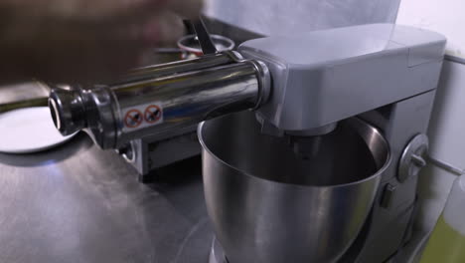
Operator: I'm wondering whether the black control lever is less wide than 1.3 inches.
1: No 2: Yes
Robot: 2
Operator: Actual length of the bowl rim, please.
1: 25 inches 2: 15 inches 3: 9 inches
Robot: 3
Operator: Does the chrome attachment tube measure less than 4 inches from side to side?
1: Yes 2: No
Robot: 1
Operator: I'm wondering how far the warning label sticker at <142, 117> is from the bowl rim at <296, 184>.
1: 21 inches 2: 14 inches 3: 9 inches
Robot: 3
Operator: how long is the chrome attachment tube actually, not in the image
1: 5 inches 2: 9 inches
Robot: 2
